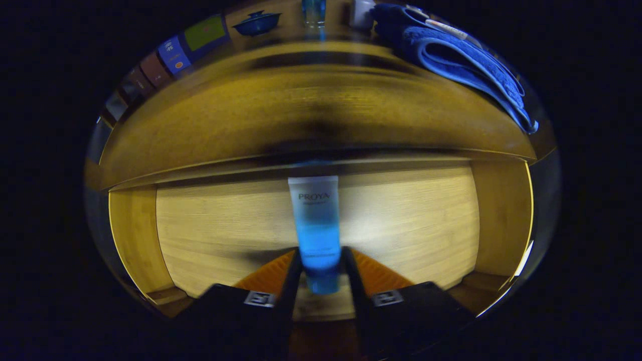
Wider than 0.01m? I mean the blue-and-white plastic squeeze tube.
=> Yes
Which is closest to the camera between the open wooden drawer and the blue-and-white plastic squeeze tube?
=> The blue-and-white plastic squeeze tube
